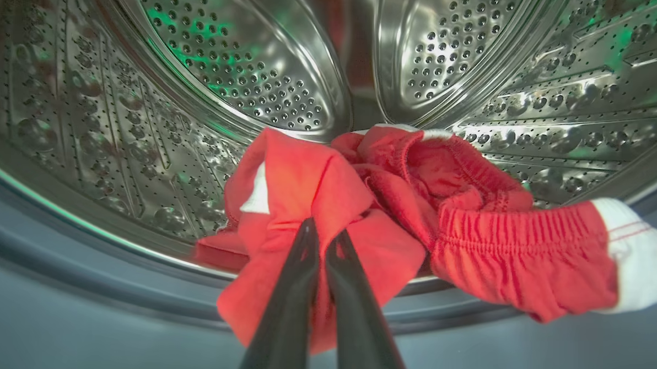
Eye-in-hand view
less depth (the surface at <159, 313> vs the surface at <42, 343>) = the surface at <42, 343>
